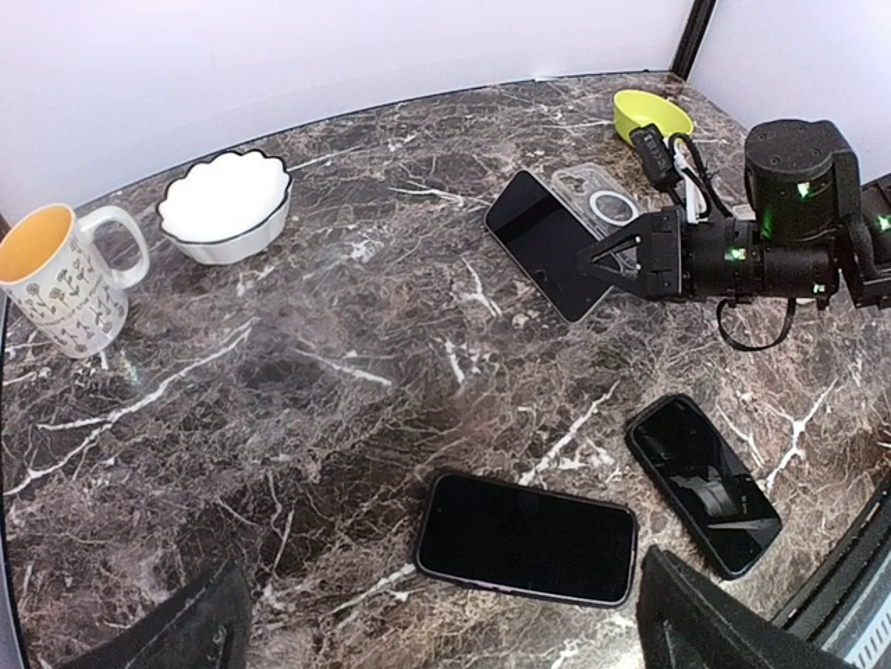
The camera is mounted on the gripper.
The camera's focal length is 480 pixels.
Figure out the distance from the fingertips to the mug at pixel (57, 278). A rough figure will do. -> Looks like 14 inches.
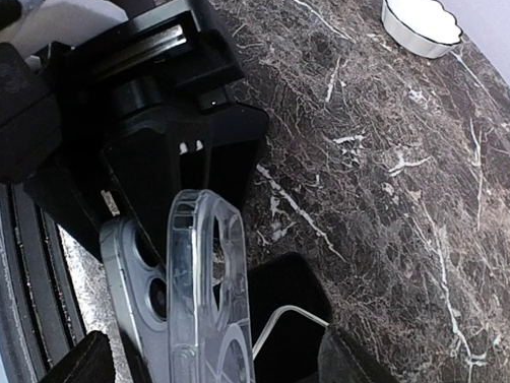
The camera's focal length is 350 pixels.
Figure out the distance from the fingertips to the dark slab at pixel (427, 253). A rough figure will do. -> Looks like 12 inches.
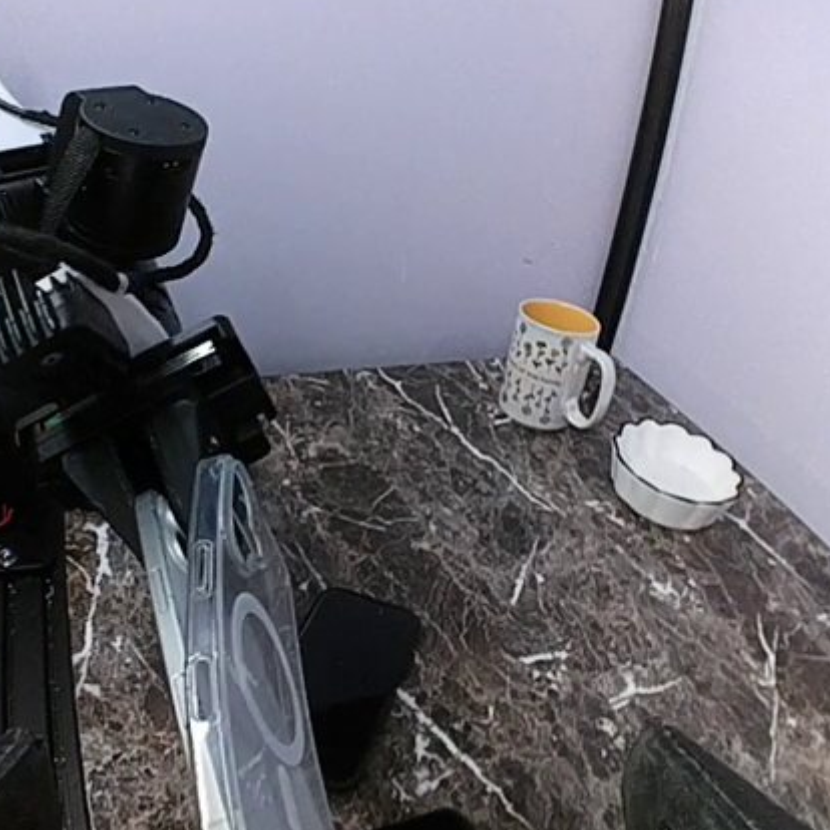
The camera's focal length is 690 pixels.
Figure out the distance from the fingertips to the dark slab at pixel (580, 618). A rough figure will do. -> Looks like 18 inches.
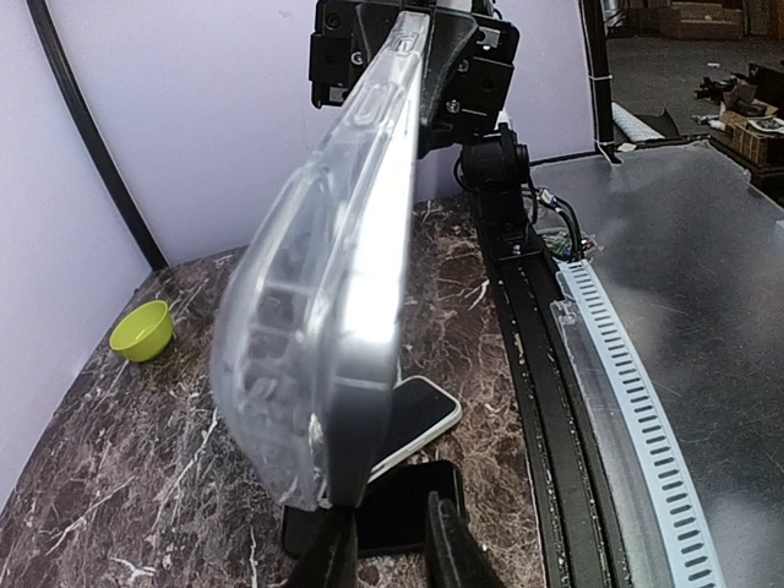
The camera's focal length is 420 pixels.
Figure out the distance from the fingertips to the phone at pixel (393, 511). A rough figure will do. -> Looks like 9 inches.
